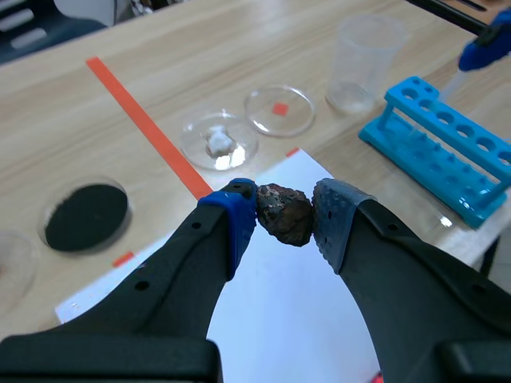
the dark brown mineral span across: 2.5 centimetres
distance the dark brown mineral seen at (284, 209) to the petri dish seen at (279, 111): 30.3 centimetres
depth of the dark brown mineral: 14.0 centimetres
